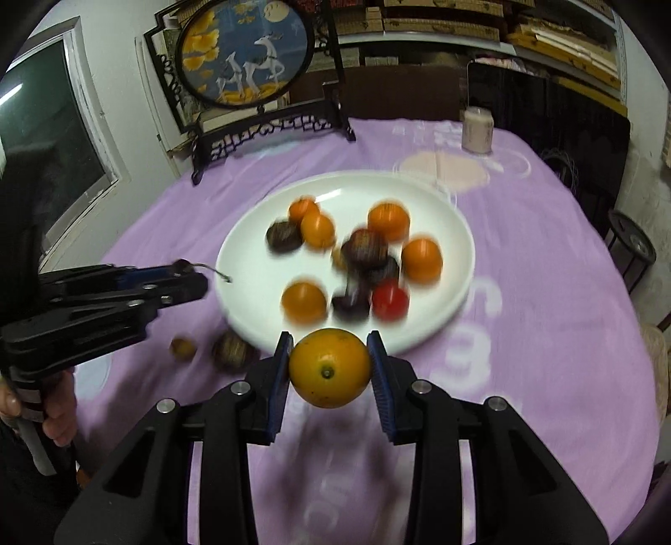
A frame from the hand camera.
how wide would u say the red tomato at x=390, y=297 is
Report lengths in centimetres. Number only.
2.8

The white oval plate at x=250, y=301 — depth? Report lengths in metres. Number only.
0.233

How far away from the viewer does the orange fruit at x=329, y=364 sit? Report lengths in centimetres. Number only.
9.4

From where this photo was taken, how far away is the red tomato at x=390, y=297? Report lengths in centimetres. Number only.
18.8

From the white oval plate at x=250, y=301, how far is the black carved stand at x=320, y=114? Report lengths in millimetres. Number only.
502

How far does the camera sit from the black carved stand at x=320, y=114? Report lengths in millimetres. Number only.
529

